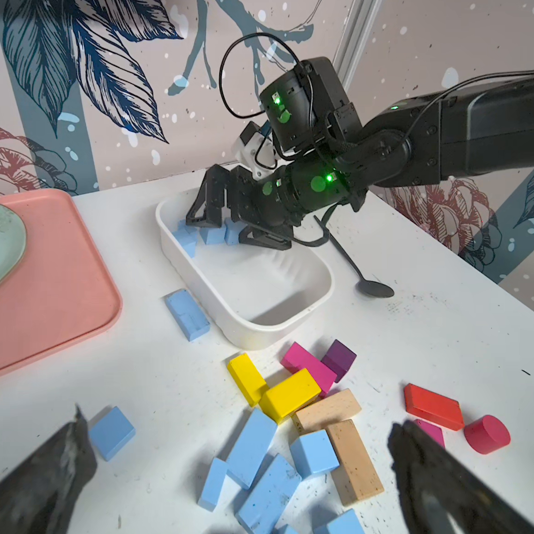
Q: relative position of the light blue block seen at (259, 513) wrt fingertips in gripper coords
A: 1.9 centimetres to the right / 20.9 centimetres down / 8.0 centimetres forward
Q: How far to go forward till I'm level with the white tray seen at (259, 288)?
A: roughly 31.8 centimetres
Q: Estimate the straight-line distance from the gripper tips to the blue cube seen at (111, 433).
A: roughly 23.6 centimetres
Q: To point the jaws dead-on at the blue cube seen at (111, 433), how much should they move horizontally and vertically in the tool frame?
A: 11.3 centimetres to the left / 16.9 centimetres down
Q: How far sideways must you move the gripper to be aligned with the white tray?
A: 3.2 centimetres to the right
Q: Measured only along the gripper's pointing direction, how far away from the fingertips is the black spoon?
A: roughly 34.2 centimetres
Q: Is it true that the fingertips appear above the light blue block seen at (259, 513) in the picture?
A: yes
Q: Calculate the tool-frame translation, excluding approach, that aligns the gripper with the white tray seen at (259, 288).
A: 3.2 centimetres to the right / 15.1 centimetres down
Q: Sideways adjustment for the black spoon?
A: 20.8 centimetres to the right
